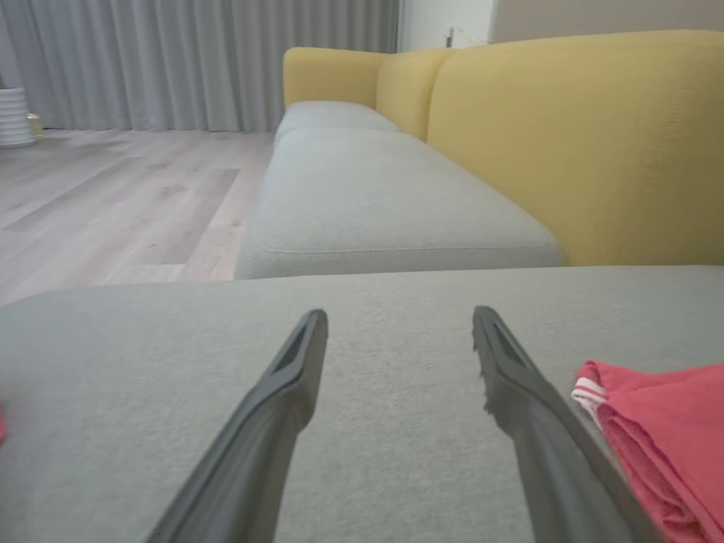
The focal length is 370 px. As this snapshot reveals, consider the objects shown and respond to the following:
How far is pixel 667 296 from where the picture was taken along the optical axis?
37.1 cm

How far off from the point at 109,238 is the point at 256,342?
1362mm

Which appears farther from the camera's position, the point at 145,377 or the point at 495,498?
the point at 145,377

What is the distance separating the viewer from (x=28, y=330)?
32.8 centimetres

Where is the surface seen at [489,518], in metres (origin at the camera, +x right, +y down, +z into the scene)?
(0.065, 0.126, 0.174)

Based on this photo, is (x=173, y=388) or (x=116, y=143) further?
(x=116, y=143)

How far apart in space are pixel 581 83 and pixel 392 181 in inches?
15.70

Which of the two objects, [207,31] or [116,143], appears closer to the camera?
[116,143]

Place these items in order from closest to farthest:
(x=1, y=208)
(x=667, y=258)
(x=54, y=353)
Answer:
(x=54, y=353)
(x=667, y=258)
(x=1, y=208)

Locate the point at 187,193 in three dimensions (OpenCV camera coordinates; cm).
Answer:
(-83.6, -37.5, 186.8)

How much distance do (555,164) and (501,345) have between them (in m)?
0.758

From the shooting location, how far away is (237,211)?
1677 millimetres

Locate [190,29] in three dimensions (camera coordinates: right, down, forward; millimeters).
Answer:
(-1379, -1954, 3126)

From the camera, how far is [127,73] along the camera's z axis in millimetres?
3211

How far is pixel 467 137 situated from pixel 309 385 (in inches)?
46.97

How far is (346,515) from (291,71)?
285.9 cm

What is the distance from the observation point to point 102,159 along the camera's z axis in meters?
2.408

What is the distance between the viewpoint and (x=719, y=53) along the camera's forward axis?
18.23 inches

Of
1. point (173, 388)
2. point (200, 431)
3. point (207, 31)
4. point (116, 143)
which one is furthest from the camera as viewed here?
point (207, 31)

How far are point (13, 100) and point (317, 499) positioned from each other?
3.513 metres

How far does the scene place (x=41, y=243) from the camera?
132.8 centimetres

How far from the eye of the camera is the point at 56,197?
5.785ft

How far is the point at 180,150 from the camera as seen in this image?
2718mm
